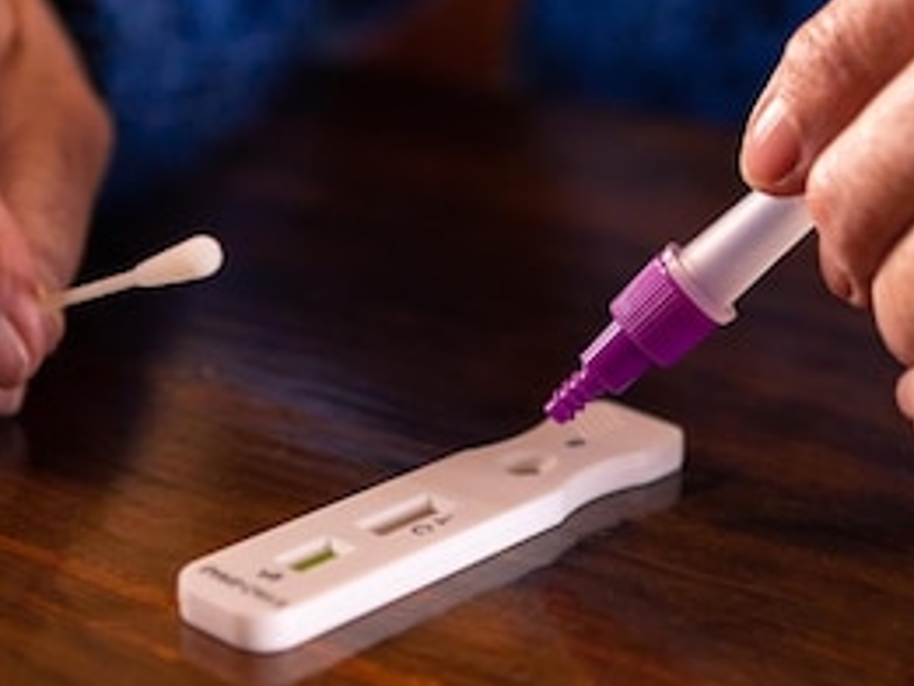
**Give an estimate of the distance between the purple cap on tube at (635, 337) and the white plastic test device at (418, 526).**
Just about 3.8 cm.

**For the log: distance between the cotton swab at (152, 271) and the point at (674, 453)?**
7.1 cm

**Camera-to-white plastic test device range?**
Roughly 40.6 cm.

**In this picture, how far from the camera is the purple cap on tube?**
Roughly 42.3 cm.

